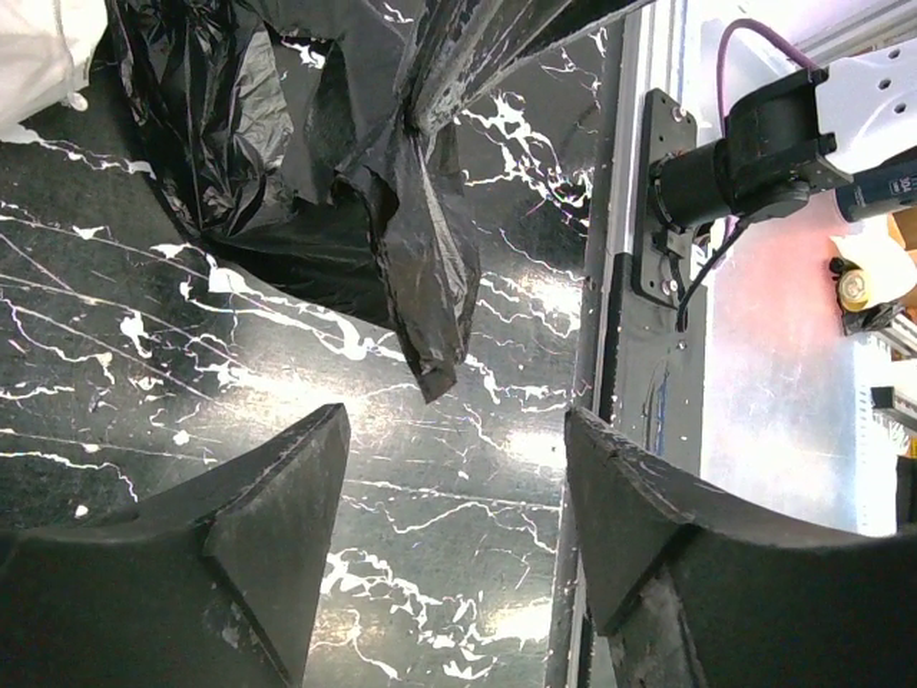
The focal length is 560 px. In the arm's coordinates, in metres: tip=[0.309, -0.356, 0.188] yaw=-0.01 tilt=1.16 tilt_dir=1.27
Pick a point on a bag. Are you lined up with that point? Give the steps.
Bag: pixel (49, 36)
Spot straight below the gripper: (270, 439)
Gap right in the picture ≈ -0.110 m
Gap up in the picture ≈ 0.140 m
Picture right, in the arm's axes = (cos(yaw), sin(yaw)) = (cos(-0.01), sin(-0.01)) = (1.000, -0.010)
Picture up, in the arm's axes = (-sin(yaw), cos(yaw)) = (0.010, 1.000)
Move = gap right × picture right + gap up × picture up = -0.110 × (1.000, -0.010) + 0.140 × (0.010, 1.000) = (-0.109, 0.141) m
Goal = tip + move = (0.309, -0.356) + (-0.109, 0.141) = (0.200, -0.215) m
Distance to move = √((-0.109)² + 0.141²) = 0.178 m
Lined up (within 0.02 m)? 0.178 ≥ 0.02, so no
